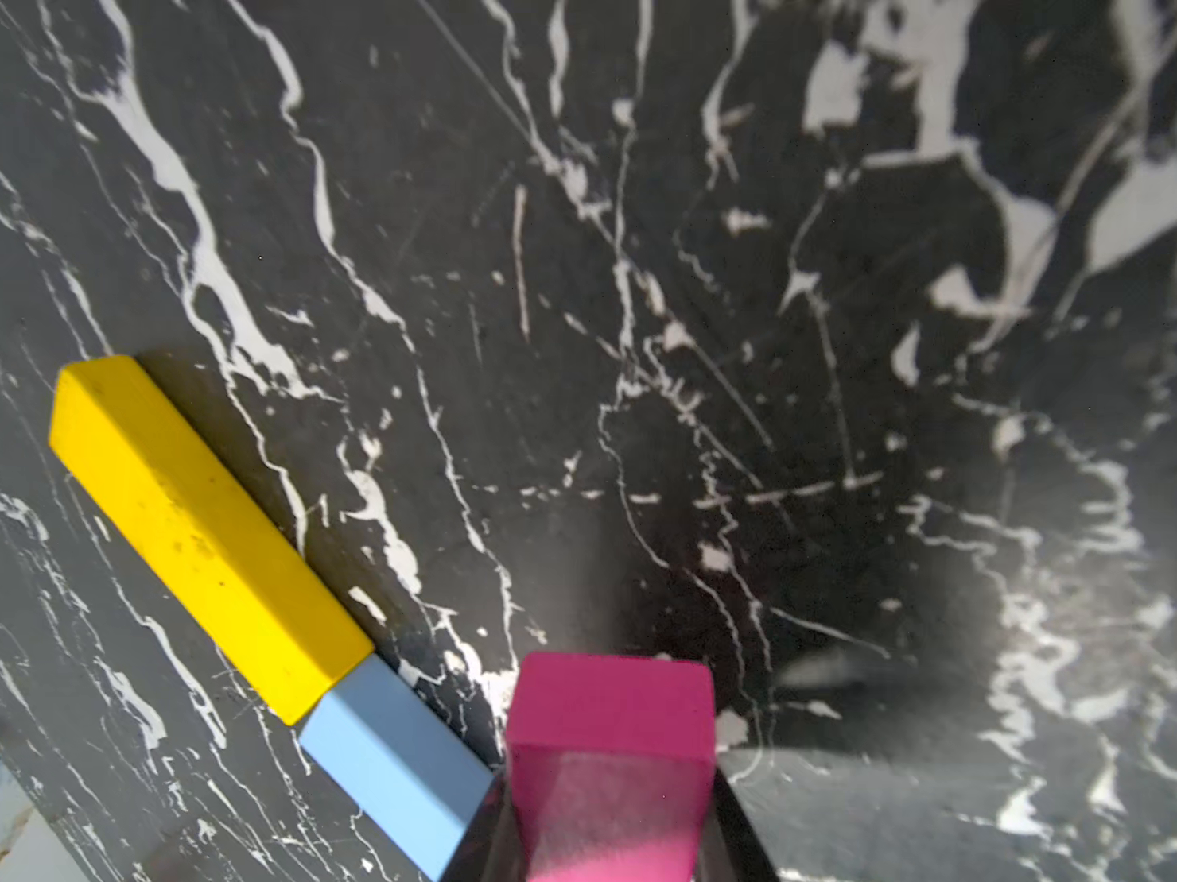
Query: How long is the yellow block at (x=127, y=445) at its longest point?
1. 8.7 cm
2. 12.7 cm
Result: 1
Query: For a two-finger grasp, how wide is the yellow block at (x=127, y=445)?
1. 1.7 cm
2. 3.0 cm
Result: 2
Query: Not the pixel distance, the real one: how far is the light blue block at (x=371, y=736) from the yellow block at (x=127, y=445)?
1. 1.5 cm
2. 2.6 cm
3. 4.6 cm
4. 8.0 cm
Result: 4
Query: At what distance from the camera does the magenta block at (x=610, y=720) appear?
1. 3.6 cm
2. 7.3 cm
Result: 2
